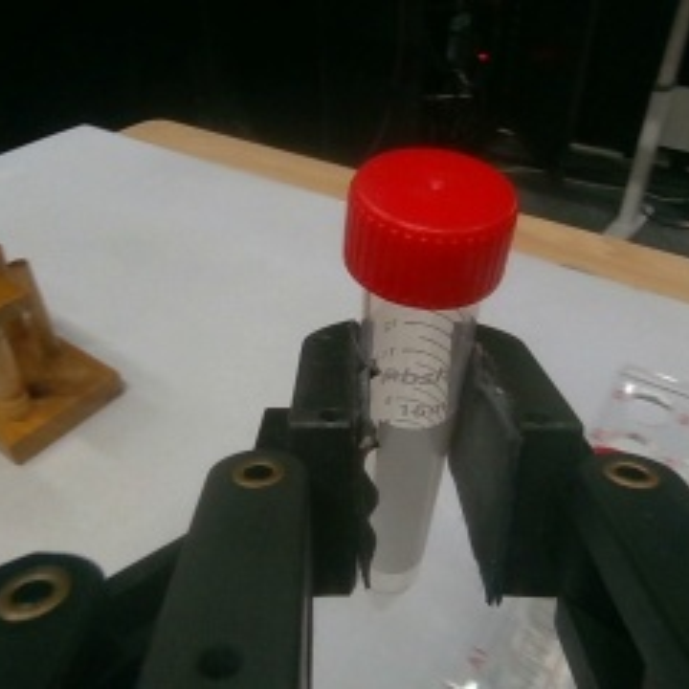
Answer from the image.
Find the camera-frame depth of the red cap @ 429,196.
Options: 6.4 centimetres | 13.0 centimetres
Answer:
6.4 centimetres
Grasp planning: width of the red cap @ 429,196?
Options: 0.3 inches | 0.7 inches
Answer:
0.7 inches
